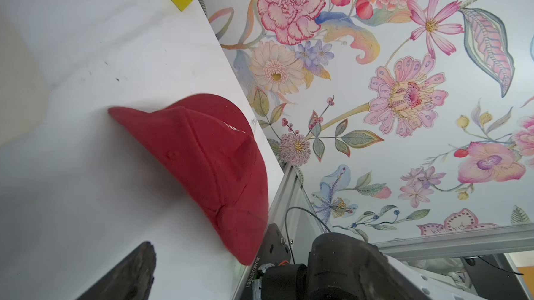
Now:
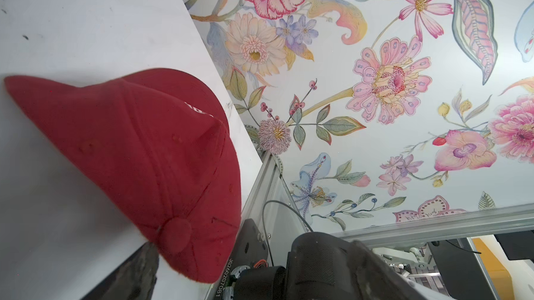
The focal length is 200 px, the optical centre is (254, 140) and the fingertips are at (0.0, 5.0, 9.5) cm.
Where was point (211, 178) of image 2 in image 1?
[248, 180]
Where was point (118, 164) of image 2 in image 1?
[189, 167]
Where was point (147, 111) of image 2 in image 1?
[203, 130]
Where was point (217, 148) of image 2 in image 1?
[251, 158]
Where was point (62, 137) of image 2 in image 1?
[155, 149]
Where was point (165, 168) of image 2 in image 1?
[219, 171]
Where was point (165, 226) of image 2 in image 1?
[220, 210]
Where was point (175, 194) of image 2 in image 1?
[226, 189]
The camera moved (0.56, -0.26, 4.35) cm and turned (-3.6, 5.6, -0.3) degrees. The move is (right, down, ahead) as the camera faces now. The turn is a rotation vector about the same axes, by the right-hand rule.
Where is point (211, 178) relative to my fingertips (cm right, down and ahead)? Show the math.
Match in image 1: (248, 180)
Lens distortion: small
Corrected for the turn = (248, 180) rotated by (3.6, -5.6, 0.3) degrees = (228, 167)
Shift in x = 228 - 211 = 17 px
Pixels from centre = 228 - 254 = -26 px
Depth = (focal length * move right - pixels from centre * move ahead) / shift = (200 * 0.56 - (-26) * 4.35) / 17 = (112 - (-113.1)) / 17 = 225.1 / 17 = 13.2 cm
Right of the camera ~ -2.8 cm
Down from the camera ~ 2.3 cm
From the fingertips = (right, down, depth) - fingertips = (-2.8, 2.3, 13.2) - (0.0, 5.0, 9.5) = (-2.8, -2.7, 3.7) cm
Between the fingers? no
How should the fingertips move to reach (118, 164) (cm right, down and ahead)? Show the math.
Match in image 1: (189, 167)
Lens distortion: small
Corrected for the turn = (189, 167) rotated by (3.6, -5.6, 0.3) degrees = (167, 155)
Shift in x = 167 - 118 = 49 px
Pixels from centre = 167 - 254 = -87 px
Depth = (focal length * move right - pixels from centre * move ahead) / shift = (200 * 0.56 - (-87) * 4.35) / 49 = (112 - (-378.45)) / 49 = 490.45 / 49 = 10.0 cm
Right of the camera = (x - centre x) * depth / focal length = (118 - 254) * 10.0 / 200 = -6.8 cm
Down from the camera = (y - centre y) * depth / focal length = (164 - 140) * 10.0 / 200 = 1.2 cm
From the fingertips = (right, down, depth) - fingertips = (-6.8, 1.2, 10.0) - (0.0, 5.0, 9.5) = (-6.8, -3.8, 0.5) cm
Between the fingers? no
